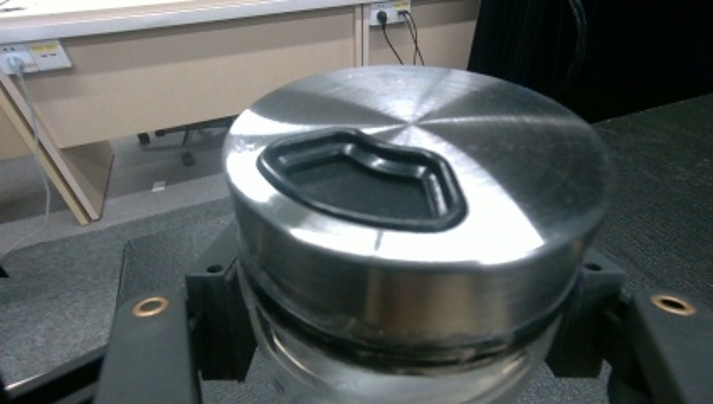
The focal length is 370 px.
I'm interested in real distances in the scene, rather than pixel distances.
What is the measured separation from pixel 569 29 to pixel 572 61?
0.106 meters

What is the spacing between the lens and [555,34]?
1.272 metres

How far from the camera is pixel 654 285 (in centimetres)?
17.3

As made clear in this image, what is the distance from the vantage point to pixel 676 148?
0.243 metres

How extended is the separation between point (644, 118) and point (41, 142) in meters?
1.546

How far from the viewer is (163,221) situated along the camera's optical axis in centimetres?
141.5

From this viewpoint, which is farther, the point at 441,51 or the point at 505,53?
the point at 441,51

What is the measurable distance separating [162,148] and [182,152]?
0.135 m

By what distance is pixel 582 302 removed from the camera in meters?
0.073

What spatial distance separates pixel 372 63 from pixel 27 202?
5.103 ft

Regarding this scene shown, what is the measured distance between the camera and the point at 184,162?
5.622ft

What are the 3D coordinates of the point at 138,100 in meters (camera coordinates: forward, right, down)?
(1.247, -0.748, -0.351)

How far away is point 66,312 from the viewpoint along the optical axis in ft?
3.627

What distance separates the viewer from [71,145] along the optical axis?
1244mm

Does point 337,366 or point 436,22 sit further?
point 436,22

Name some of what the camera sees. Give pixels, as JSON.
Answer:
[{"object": "brushed metal lid", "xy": [416, 179]}]

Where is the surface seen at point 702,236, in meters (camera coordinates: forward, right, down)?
(0.185, 0.176, 0.017)

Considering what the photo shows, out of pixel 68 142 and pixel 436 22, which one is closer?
pixel 68 142
